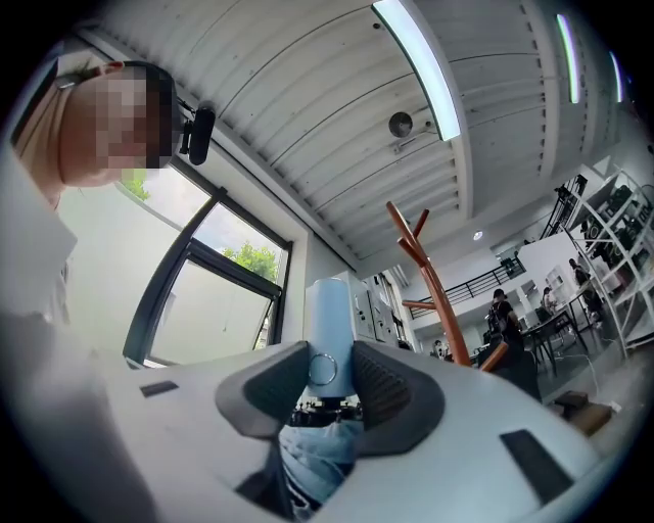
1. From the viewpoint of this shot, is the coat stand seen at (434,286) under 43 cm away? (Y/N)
Y
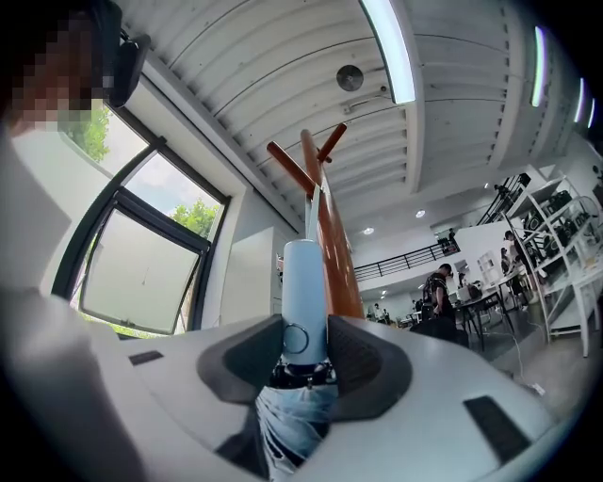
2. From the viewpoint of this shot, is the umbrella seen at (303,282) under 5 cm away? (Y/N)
N
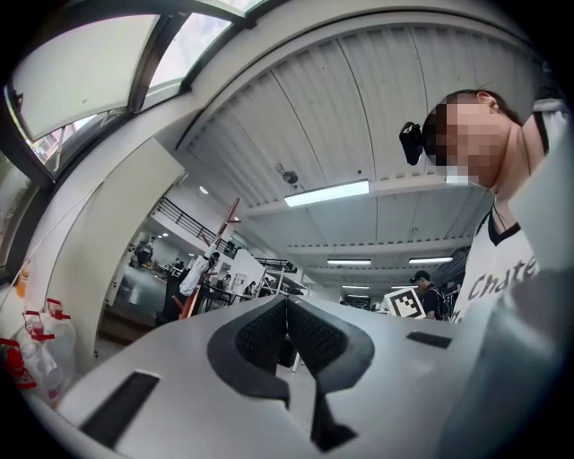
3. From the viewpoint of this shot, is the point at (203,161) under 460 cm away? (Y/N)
Y
